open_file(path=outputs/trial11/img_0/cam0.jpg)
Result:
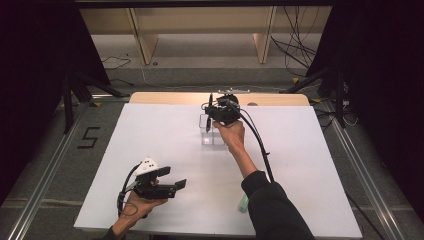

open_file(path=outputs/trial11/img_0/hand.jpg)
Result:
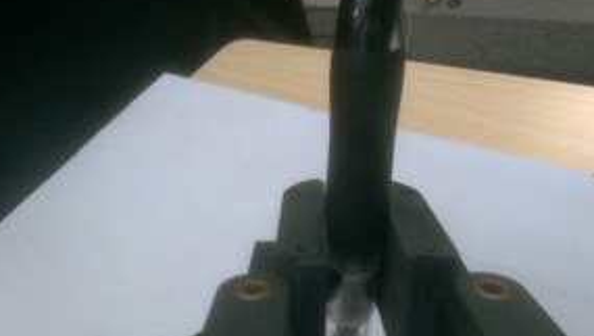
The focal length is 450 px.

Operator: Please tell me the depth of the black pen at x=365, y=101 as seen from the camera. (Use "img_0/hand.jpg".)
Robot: 7.7cm
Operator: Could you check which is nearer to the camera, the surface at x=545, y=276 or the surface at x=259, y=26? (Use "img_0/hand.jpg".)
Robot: The surface at x=545, y=276
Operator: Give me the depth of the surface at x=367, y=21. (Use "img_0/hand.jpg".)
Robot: 7.3cm
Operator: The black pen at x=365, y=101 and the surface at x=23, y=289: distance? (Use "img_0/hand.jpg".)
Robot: 33.7cm
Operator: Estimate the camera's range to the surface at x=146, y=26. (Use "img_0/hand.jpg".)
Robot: 113.4cm
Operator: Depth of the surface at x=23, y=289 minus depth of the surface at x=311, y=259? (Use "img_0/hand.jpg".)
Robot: 25.0cm
